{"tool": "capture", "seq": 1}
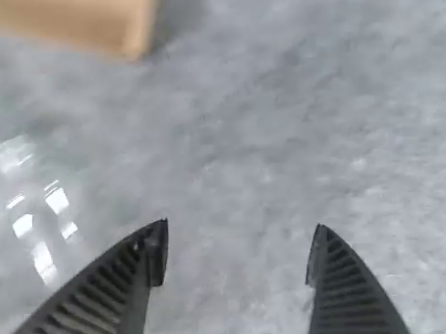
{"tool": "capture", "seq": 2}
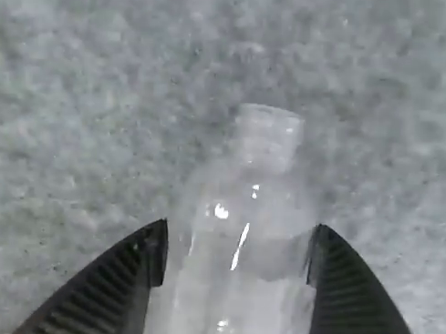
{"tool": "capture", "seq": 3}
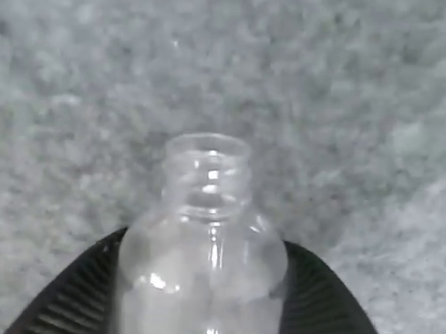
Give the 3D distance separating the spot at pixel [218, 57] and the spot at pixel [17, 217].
3.2 inches
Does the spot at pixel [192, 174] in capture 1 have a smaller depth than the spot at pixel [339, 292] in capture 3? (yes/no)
no
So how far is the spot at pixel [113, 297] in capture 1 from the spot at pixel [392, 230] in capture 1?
7.6 inches
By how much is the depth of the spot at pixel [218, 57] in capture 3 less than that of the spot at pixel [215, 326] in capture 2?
1.4 inches
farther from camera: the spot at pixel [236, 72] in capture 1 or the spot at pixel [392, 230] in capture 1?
the spot at pixel [392, 230] in capture 1
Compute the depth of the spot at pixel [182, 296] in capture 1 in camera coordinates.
9.2 inches
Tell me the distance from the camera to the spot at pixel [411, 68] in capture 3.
4.5 inches
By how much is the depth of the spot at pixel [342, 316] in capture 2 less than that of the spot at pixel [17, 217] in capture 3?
1.4 inches
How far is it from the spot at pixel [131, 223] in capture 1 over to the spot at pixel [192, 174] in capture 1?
1.7 inches
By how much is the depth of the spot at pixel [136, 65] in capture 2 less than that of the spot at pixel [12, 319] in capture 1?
3.6 inches
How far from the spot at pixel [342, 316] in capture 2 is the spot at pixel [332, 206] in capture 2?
2.4 inches
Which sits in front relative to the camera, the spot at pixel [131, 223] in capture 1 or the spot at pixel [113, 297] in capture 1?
the spot at pixel [113, 297] in capture 1
